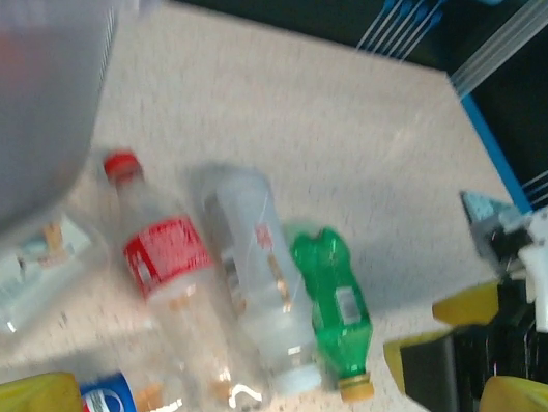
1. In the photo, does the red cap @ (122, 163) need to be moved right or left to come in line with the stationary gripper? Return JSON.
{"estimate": "right"}
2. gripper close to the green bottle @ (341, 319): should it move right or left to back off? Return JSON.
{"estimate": "left"}
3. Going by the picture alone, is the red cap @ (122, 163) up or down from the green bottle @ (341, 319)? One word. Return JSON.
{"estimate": "up"}
